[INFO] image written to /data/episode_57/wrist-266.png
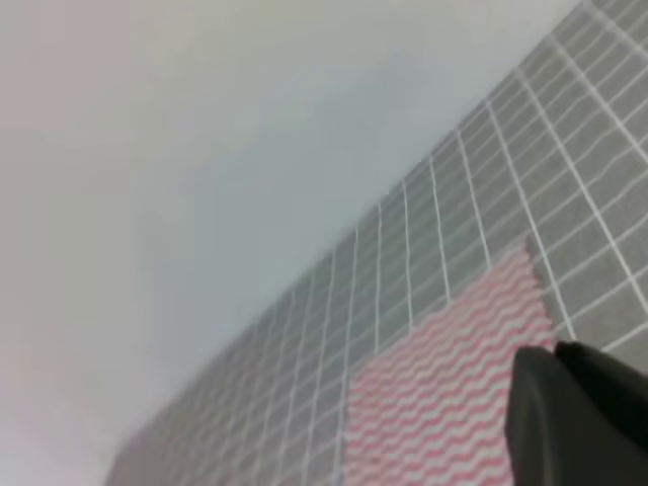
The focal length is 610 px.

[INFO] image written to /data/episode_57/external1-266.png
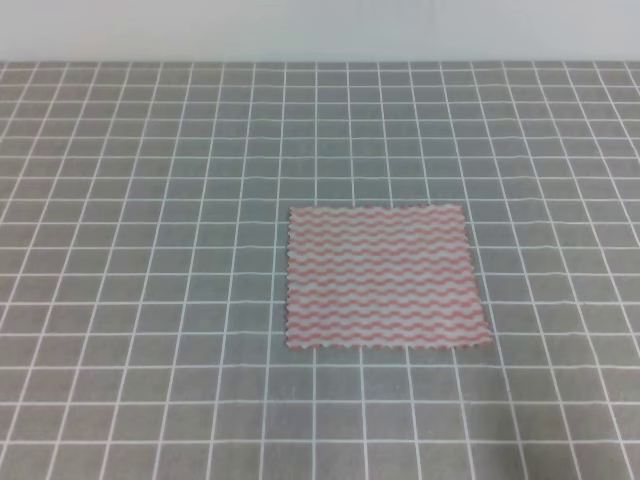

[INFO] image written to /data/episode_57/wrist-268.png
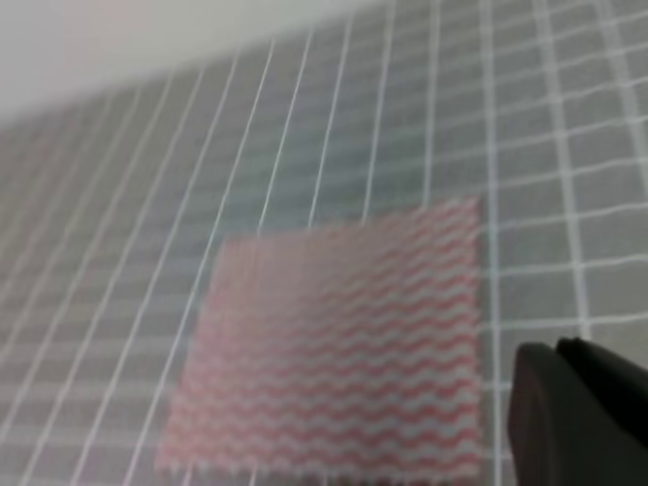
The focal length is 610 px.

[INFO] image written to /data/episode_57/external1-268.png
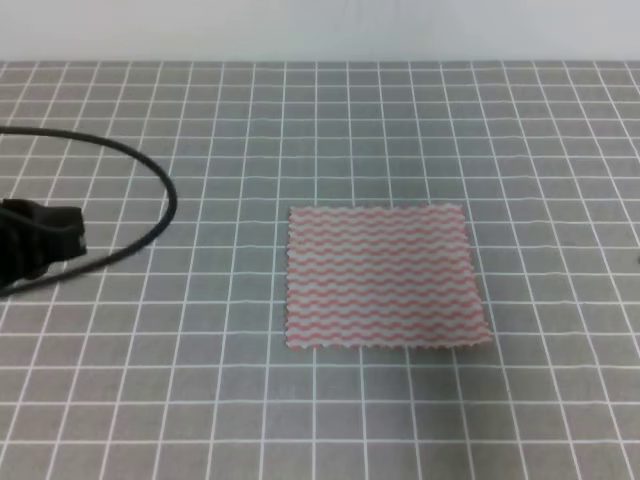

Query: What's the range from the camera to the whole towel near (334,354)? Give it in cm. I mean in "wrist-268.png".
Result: 38.0 centimetres
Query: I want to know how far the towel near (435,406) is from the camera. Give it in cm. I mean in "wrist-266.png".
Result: 46.0 centimetres
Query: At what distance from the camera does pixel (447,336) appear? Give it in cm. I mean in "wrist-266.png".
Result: 49.7 centimetres
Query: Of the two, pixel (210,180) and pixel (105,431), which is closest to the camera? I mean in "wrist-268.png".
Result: Pixel (105,431)
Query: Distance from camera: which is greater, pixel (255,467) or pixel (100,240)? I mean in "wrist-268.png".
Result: Pixel (100,240)
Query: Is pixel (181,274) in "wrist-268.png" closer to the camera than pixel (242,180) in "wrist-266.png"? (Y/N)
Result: Y
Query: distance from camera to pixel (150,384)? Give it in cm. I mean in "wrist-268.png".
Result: 42.9 centimetres
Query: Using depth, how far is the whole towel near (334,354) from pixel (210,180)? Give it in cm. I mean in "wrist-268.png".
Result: 23.1 centimetres
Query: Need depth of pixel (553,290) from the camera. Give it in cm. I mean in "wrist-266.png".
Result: 42.8 centimetres
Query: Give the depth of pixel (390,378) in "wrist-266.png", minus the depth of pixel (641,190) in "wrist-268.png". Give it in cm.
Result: 17.3 centimetres
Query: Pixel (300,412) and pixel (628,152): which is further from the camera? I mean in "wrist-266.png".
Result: Pixel (300,412)
